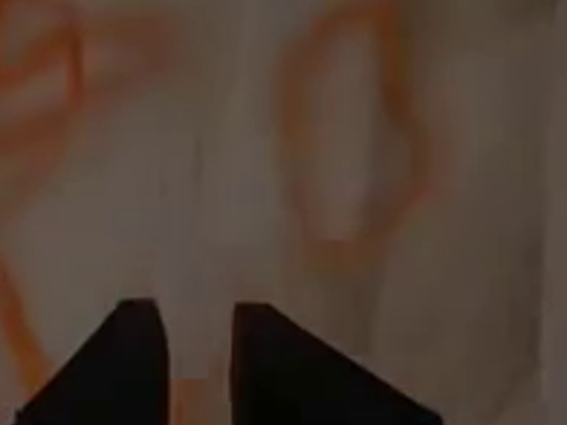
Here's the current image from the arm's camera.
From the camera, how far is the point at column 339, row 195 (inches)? It's 10.3 inches away.
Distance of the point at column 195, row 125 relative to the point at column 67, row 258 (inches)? Roughly 2.0 inches.
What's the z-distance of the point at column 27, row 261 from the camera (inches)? The point at column 27, row 261 sits about 9.5 inches away.
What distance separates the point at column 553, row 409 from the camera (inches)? The point at column 553, row 409 sits about 10.5 inches away.
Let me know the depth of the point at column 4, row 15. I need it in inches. 9.9 inches from the camera.
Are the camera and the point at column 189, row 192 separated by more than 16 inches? no
